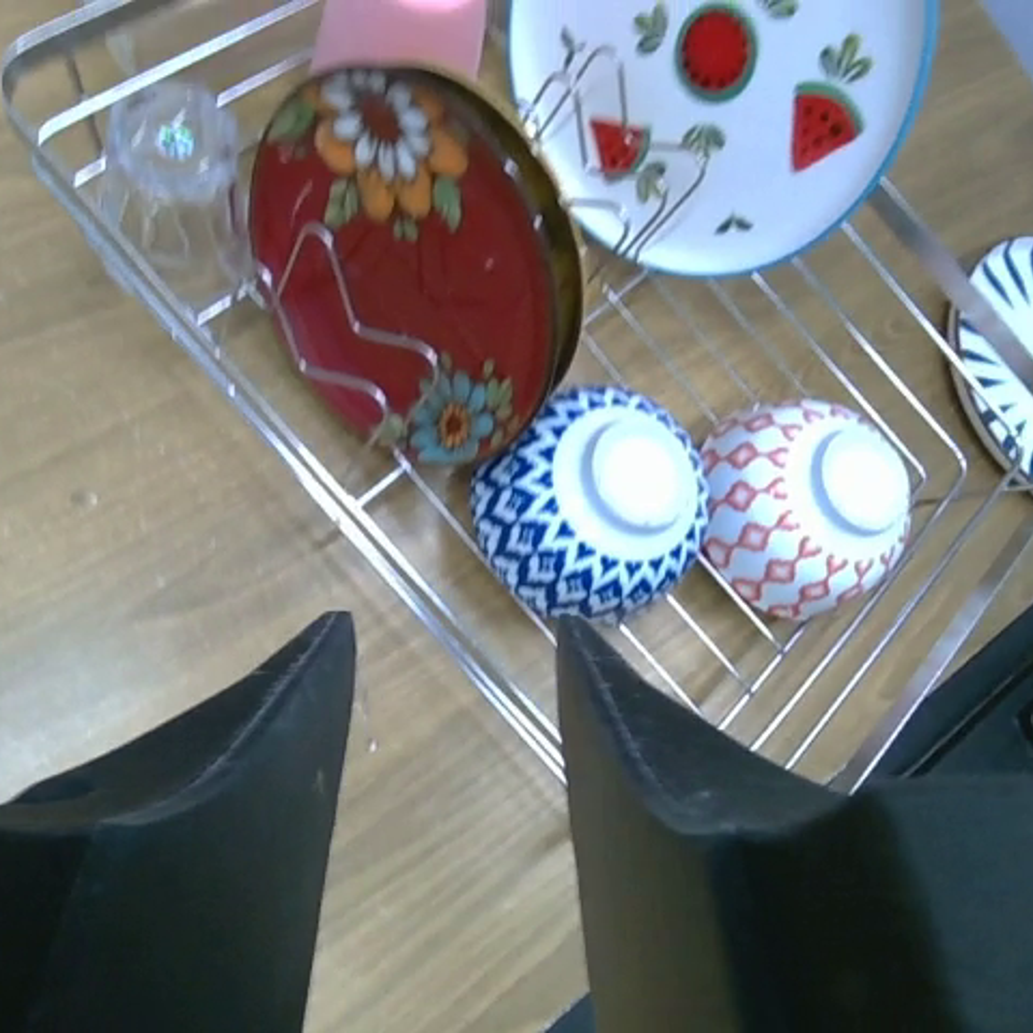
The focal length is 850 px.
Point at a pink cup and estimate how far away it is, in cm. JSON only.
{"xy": [437, 33], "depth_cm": 33.1}
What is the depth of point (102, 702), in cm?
34.8
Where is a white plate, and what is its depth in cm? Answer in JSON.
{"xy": [722, 80], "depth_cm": 39.2}
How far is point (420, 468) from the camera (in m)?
0.42
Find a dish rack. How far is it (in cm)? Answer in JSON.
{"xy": [831, 323], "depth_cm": 52.1}
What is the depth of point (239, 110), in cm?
43.0
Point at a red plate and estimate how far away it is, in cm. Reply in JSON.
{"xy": [381, 156], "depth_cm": 32.0}
